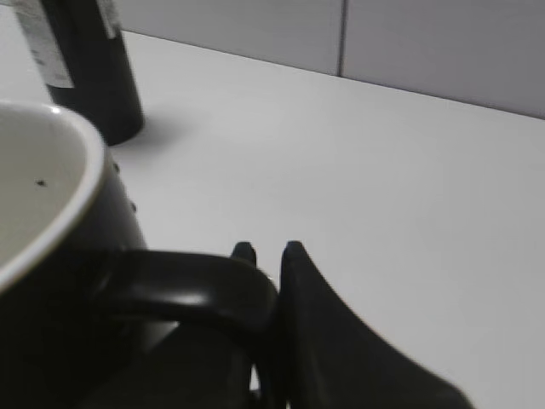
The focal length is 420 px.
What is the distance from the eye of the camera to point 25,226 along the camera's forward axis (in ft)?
0.412

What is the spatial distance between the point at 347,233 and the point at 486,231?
77 mm

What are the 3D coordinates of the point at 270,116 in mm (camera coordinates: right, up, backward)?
(-3, 58, -335)

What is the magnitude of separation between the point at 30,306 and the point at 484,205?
24.6cm

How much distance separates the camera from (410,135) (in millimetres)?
308

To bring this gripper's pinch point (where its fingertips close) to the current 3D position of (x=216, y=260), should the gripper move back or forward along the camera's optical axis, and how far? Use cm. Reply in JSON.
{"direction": "back", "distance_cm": 4.0}

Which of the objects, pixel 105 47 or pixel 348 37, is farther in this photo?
pixel 348 37

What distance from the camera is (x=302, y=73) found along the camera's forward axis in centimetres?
39.3

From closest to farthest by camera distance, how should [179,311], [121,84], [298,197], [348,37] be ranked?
[179,311] < [298,197] < [121,84] < [348,37]

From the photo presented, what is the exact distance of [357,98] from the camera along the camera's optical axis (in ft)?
1.159

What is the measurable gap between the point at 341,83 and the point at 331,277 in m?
0.216

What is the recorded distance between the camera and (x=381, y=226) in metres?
0.239

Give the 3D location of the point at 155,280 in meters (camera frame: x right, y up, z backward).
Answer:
(-0.022, -0.017, -0.076)

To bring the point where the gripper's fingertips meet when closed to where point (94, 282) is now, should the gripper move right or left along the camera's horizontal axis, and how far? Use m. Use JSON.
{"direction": "left", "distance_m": 0.032}

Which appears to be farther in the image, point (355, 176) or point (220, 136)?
point (220, 136)

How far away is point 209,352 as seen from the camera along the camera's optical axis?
0.069 m

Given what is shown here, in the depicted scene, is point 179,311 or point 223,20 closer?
point 179,311

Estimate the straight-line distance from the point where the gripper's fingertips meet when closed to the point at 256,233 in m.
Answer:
0.115

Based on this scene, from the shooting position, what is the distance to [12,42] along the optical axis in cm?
46.7

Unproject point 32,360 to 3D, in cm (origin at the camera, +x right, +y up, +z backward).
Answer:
(-4.0, -2.8, -6.9)

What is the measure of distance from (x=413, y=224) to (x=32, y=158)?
194mm

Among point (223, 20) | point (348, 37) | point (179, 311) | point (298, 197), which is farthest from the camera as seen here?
point (223, 20)

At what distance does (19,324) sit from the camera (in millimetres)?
65

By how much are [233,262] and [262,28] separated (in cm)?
35.8

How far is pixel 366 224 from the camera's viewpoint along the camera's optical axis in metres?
0.240

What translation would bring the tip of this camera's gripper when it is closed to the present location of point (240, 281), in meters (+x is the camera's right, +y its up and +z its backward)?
(-0.005, 0.008, 0.043)

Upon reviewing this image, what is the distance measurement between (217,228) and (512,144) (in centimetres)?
21.5
